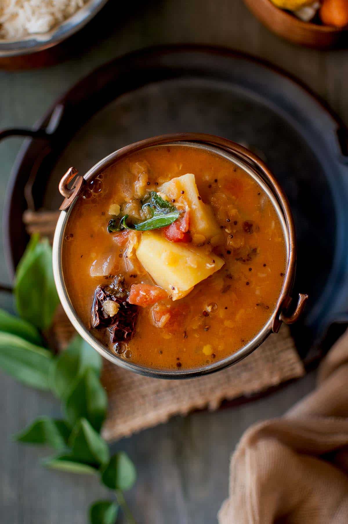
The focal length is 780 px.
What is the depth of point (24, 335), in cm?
54.3
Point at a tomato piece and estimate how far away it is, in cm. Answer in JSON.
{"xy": [146, 294], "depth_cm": 41.6}
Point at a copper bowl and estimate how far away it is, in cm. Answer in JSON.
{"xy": [248, 166], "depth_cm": 43.4}
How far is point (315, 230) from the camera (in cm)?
54.4
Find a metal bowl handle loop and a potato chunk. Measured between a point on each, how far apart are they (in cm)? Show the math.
Metal bowl handle loop: at (68, 190), depth: about 42.5 cm
Potato chunk: at (175, 263), depth: about 40.5 cm
Gap in the image plane: about 7.0 cm
Depth gap = 42.5 - 40.5 = 2.0 cm
Total distance = sqrt(gap in the image plane^2 + depth gap^2) = sqrt(7.0^2 + 2.0^2) = 7.3 cm
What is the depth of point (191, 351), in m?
0.427
